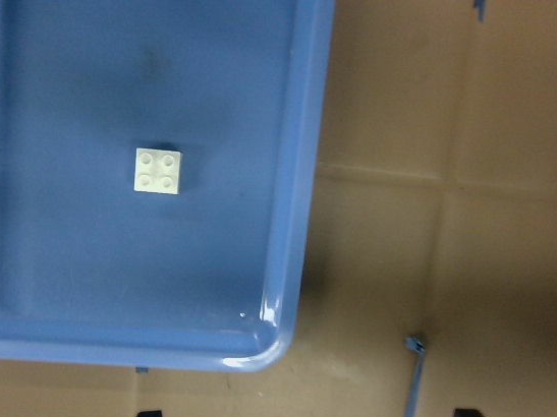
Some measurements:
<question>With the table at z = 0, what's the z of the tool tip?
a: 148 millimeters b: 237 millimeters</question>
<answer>b</answer>
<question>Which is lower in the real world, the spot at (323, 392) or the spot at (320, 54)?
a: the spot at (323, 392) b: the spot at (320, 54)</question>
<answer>a</answer>
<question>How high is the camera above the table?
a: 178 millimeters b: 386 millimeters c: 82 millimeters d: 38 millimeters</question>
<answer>b</answer>
